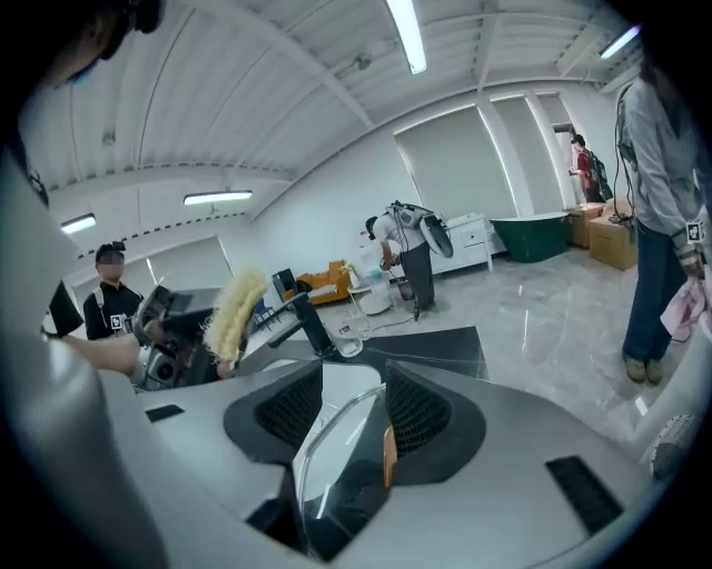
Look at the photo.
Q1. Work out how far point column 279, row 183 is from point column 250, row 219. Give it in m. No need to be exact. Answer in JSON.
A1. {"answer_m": 1.5}

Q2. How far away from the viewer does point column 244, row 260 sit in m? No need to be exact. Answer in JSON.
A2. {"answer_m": 3.8}

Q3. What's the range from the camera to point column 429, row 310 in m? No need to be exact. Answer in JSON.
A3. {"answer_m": 1.8}

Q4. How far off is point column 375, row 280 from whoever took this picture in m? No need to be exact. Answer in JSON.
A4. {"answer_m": 2.2}

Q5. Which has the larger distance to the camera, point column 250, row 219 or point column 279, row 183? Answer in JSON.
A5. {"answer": "point column 250, row 219"}

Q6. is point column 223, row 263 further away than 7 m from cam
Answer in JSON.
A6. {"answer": false}

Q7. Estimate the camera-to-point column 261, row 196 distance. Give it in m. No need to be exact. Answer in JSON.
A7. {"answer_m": 3.4}

